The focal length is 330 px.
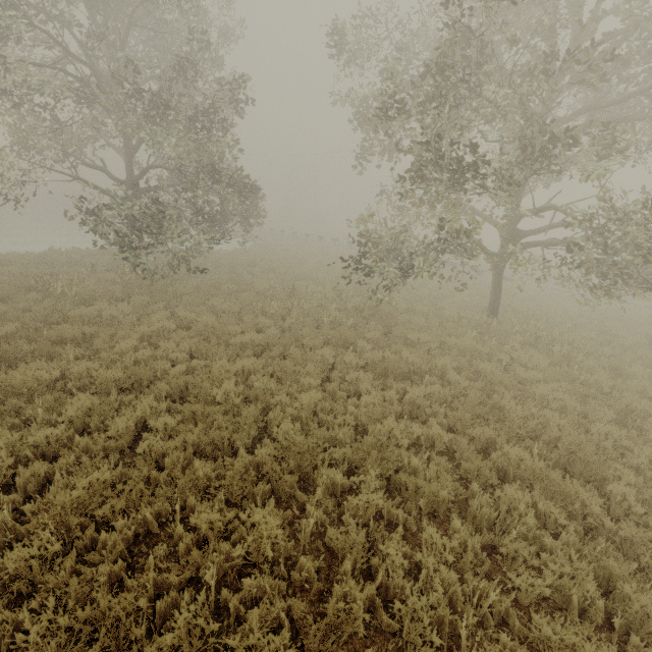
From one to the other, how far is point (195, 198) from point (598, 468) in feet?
44.3

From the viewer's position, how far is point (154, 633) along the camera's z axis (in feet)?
9.62

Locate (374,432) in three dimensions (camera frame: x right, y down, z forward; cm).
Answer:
(87, 192, 589)

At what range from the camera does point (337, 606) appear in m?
3.18

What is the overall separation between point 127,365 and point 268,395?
358cm

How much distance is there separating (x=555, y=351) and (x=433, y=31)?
1381 centimetres

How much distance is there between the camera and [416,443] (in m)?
6.16

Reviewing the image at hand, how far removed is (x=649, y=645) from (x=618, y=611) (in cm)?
39

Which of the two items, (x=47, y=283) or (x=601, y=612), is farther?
(x=47, y=283)

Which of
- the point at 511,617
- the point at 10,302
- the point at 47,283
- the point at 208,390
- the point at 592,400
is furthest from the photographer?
the point at 47,283

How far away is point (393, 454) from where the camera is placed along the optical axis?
530 cm

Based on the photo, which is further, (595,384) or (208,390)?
(595,384)

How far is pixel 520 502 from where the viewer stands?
450 cm

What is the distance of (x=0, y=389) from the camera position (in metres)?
5.85

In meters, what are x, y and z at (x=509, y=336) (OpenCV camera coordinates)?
(6.28, 0.37, 11.13)

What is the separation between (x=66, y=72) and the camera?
1070cm

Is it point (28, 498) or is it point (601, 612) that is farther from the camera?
point (28, 498)

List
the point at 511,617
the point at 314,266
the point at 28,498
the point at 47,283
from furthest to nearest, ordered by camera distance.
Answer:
the point at 314,266
the point at 47,283
the point at 28,498
the point at 511,617

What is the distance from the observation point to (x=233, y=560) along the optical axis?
150 inches

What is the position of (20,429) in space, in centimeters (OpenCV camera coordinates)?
(-522, 177, 558)

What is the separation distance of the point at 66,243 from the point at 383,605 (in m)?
31.1

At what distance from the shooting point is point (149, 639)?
124 inches
